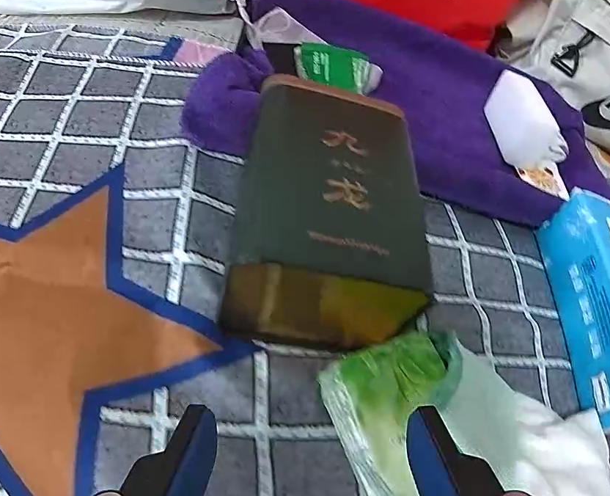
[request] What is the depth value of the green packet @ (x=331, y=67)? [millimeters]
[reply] 323
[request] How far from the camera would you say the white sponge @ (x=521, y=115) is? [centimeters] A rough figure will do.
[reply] 33
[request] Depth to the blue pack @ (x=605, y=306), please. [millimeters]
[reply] 229
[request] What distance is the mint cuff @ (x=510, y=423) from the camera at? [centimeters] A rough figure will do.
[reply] 19
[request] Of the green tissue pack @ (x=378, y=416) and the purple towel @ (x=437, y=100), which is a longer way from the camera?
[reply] purple towel
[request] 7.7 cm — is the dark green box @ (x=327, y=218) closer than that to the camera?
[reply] No
